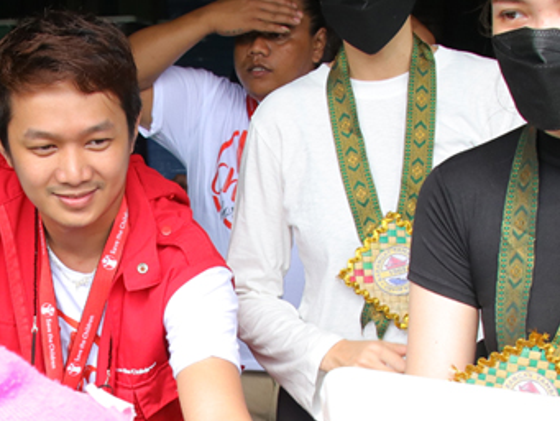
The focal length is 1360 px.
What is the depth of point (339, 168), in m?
1.651
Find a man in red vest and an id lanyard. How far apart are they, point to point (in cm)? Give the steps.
Man in red vest: at (120, 301), depth ≈ 146.0 cm
Id lanyard: at (86, 314), depth ≈ 144.3 cm
Gap across the image ≈ 4.0 cm
Depth gap = 146.0 - 144.3 = 1.7 cm
Distance = √(gap across the image² + depth gap²) = √(4.0² + 1.7²) = 4.3 cm
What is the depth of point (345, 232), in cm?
164.5
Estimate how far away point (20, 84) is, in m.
1.473
